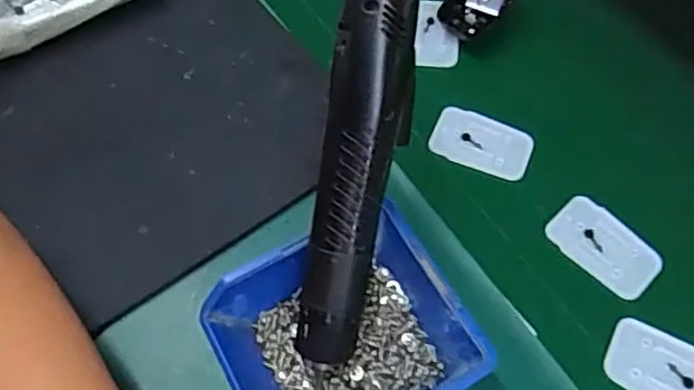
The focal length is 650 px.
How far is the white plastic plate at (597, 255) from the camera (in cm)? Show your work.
Endpoints: (559, 211), (650, 285)
True size ≈ 7.8 cm
Apparent size = sqrt((650 - 559)^2 + (285 - 211)^2) = 117 px
Depth = focal length * true size / apparent size = 650 * 7.8 / 117 = 43.3 cm
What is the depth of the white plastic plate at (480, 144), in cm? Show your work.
Endpoints: (433, 127), (528, 163)
True size ≈ 7.4 cm
Apparent size = sqrt((528 - 433)^2 + (163 - 127)^2) = 102 px
Depth = focal length * true size / apparent size = 650 * 7.4 / 102 = 47.2 cm
